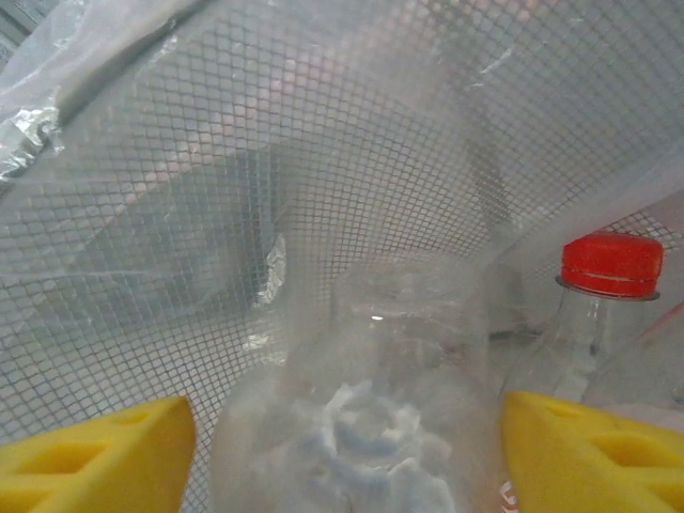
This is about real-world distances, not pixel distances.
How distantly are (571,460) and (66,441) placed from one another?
8.4 cm

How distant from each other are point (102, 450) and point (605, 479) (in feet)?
0.257

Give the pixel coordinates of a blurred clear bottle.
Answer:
(363,429)

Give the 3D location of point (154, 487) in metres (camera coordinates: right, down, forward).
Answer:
(-0.035, 0.042, 0.076)

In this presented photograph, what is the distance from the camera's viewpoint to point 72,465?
0.072 metres

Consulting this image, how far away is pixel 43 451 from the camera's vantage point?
0.069m

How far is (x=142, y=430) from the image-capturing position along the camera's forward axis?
7.4 centimetres

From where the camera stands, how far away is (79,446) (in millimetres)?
71

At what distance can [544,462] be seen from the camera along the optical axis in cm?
7.5

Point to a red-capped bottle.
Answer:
(611, 264)

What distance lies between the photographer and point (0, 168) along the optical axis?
12.6 cm

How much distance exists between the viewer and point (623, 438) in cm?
7.1

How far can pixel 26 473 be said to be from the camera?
64mm

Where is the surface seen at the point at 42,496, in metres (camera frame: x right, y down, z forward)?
(-0.042, 0.033, 0.057)
